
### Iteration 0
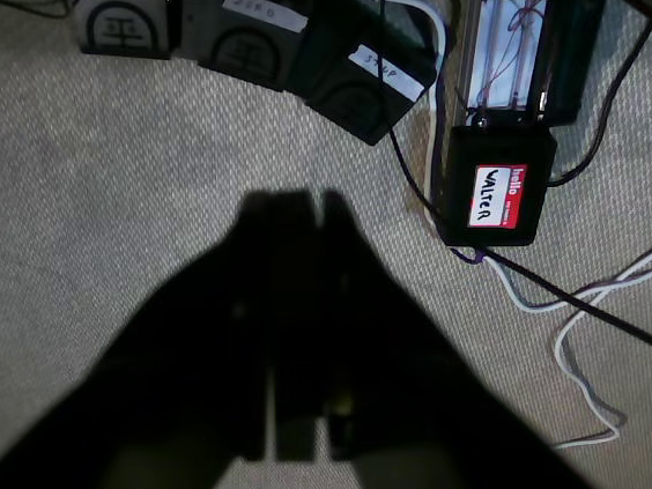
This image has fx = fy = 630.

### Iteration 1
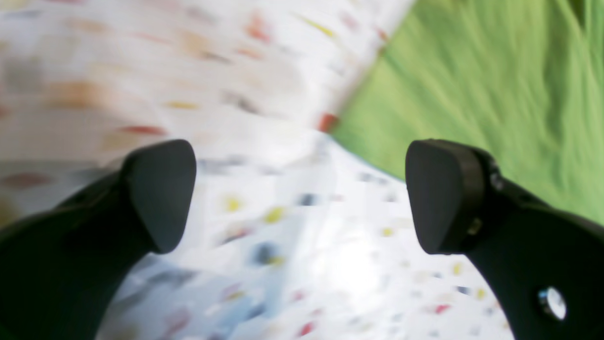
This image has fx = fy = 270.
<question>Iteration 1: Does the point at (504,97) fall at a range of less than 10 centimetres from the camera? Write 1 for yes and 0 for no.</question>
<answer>0</answer>
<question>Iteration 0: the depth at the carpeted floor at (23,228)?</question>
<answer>83.1 centimetres</answer>

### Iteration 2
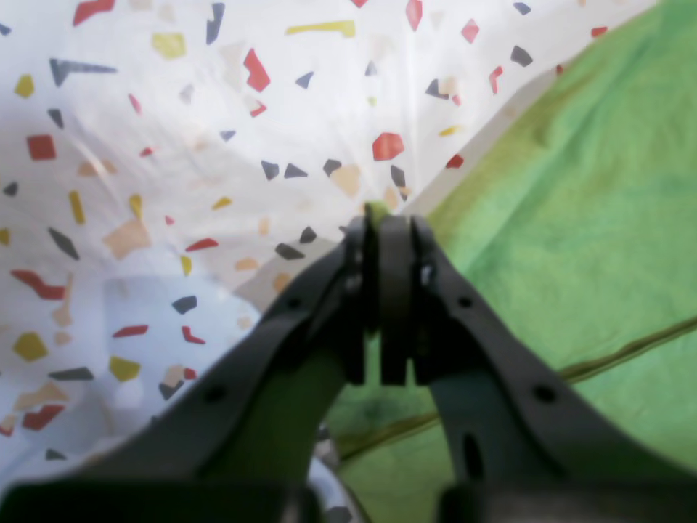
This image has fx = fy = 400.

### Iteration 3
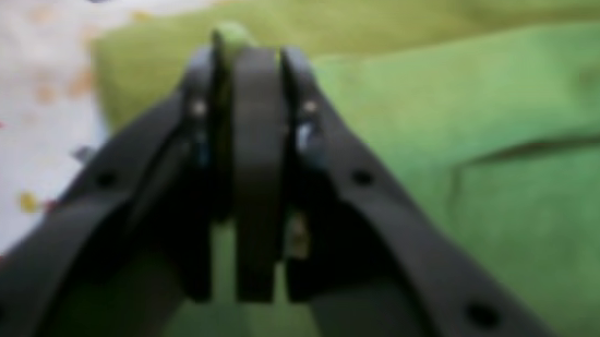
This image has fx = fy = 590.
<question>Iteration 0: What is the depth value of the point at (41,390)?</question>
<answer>100.0 centimetres</answer>
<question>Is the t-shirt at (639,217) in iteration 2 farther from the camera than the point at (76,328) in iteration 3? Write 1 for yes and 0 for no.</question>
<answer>1</answer>
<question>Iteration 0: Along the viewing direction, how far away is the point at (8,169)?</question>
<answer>78.2 centimetres</answer>
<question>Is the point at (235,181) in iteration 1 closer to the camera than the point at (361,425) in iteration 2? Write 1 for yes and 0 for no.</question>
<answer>1</answer>
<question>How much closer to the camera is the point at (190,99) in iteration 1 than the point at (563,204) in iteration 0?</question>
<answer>68.5 centimetres</answer>
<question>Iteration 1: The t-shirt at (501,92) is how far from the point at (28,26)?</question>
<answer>28.6 centimetres</answer>
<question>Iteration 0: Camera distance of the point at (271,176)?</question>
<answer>79.1 centimetres</answer>
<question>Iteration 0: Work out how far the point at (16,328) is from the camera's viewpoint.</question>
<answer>92.9 centimetres</answer>
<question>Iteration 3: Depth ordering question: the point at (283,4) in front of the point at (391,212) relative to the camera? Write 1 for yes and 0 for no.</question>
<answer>0</answer>
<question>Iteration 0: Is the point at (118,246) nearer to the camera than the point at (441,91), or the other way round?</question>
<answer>the point at (441,91)</answer>
